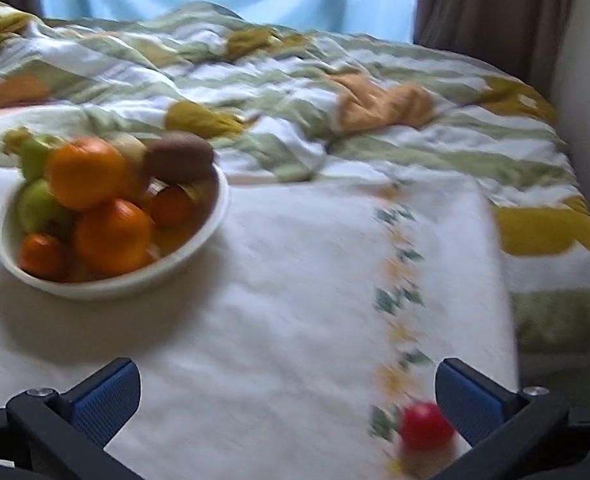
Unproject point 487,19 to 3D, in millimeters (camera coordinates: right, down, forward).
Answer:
(546, -625, 1185)

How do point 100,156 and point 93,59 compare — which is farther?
point 93,59

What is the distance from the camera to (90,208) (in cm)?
30.7

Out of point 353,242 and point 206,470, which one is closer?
point 206,470

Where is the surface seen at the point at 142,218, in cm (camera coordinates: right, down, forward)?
(-10.6, -1.5, 32.3)

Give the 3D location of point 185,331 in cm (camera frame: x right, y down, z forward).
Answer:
(-7.1, 5.9, 30.5)

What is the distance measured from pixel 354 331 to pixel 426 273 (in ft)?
0.26

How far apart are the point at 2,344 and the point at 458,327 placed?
315 mm

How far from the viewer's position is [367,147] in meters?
0.82

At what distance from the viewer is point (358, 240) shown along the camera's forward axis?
375mm

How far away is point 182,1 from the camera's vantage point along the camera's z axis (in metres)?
1.40

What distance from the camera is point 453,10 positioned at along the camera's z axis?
117.8cm

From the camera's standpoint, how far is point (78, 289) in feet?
0.93

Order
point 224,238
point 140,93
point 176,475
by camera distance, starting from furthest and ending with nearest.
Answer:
point 140,93, point 224,238, point 176,475

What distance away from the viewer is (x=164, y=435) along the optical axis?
0.819 feet

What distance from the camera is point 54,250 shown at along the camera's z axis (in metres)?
0.31

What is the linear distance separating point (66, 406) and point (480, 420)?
95mm

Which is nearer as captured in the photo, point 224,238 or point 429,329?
point 429,329

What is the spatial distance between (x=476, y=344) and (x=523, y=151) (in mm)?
612

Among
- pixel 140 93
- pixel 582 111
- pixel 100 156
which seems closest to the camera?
pixel 100 156

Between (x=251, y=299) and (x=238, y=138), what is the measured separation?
1.335 ft

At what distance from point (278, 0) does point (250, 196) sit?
3.917 ft

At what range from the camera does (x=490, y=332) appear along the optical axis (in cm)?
30.0
